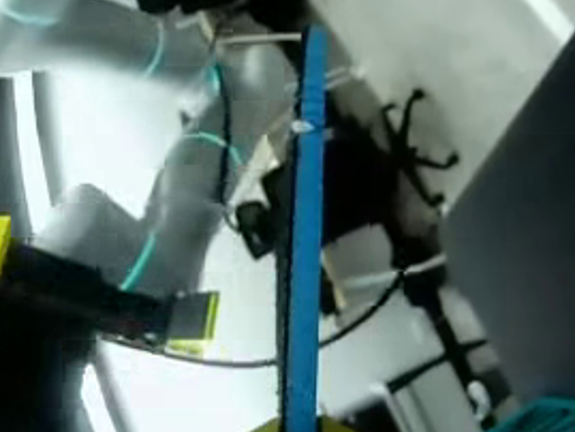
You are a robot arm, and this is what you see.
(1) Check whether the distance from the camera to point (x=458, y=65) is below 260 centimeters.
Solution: yes
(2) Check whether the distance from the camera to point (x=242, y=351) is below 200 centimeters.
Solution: no
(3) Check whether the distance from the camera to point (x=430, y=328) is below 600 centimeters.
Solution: yes
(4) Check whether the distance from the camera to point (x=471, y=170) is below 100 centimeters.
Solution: no
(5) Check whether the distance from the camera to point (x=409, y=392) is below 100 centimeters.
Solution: no
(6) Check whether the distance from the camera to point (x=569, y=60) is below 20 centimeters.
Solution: no
